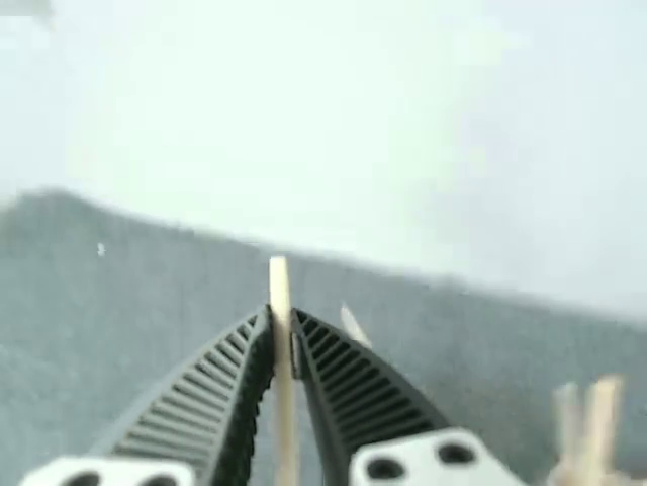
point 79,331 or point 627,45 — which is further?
point 79,331

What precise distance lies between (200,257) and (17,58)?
0.770 feet

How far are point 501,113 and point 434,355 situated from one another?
0.722 feet

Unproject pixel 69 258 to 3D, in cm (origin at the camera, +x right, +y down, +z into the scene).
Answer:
(-25.5, 1.5, 46.0)

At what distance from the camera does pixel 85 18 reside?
0.344m

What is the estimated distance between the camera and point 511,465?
0.367 m

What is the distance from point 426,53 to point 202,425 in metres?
0.283

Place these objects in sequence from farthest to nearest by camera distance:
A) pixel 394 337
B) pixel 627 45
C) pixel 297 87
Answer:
1. pixel 394 337
2. pixel 297 87
3. pixel 627 45

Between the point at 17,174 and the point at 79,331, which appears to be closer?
the point at 79,331

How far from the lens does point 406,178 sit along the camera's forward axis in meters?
0.387

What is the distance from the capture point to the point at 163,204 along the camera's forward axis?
0.499m

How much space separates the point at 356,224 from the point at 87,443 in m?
0.291

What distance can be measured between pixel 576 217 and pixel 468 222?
0.276ft

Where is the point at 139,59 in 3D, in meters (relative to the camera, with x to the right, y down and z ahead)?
(-0.144, -0.144, 0.360)

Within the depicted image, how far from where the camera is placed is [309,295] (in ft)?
1.473

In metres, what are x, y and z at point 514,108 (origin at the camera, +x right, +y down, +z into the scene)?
(0.131, -0.092, 0.314)

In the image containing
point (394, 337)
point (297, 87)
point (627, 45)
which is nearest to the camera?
point (627, 45)

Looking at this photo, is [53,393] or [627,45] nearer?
[627,45]

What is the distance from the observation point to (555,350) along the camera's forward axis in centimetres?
43.8

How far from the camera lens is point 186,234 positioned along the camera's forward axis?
1.604ft

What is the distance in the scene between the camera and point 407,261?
0.470m

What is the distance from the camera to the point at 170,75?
0.364 meters

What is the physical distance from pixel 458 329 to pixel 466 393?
63 mm
